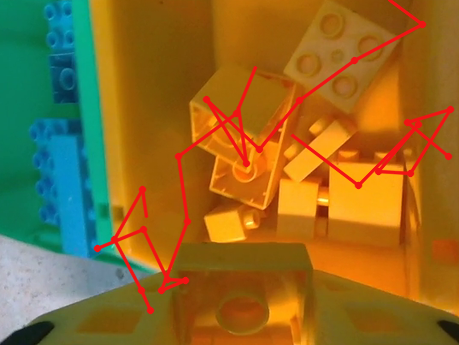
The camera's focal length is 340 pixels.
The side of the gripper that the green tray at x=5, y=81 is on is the left.
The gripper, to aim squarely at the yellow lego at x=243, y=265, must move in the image up.
